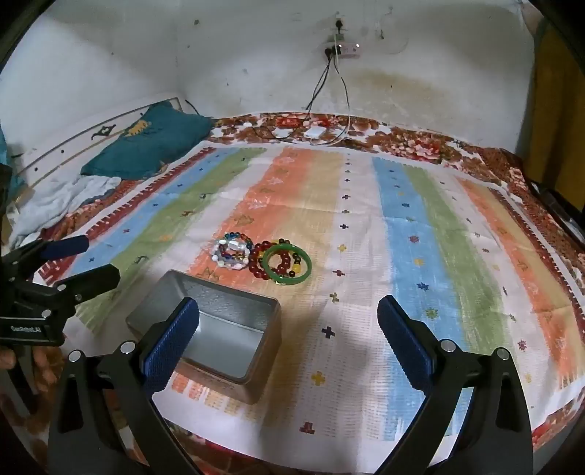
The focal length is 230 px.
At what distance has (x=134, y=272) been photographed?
312mm

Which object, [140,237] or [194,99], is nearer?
[140,237]

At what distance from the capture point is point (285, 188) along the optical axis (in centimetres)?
54.1

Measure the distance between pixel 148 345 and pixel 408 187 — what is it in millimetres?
652

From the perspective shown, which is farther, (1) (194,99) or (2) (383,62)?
(1) (194,99)

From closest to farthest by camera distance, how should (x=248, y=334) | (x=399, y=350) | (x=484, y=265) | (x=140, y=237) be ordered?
1. (x=399, y=350)
2. (x=248, y=334)
3. (x=484, y=265)
4. (x=140, y=237)

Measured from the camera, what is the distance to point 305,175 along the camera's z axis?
0.604 metres

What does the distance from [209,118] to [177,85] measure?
16.28 inches

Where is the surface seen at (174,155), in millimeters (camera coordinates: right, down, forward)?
(-453, -327, 744)

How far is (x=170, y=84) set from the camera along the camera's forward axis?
963 mm

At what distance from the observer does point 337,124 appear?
96.3 cm

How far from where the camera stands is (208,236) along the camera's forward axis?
1.293 ft

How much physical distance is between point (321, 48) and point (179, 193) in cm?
95.2

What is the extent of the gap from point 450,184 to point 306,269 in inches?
24.34

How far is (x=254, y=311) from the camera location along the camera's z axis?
0.228 metres

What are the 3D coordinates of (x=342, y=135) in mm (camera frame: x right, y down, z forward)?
(218, -451, 885)

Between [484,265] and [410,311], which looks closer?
[410,311]

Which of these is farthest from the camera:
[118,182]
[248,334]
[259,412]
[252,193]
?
[118,182]

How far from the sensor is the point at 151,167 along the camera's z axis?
2.103ft

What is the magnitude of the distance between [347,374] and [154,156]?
0.844 meters

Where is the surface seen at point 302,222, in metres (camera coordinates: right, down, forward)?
(0.020, -0.032, 0.429)

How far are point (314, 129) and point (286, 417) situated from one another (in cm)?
103.7

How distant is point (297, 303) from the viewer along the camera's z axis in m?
0.286
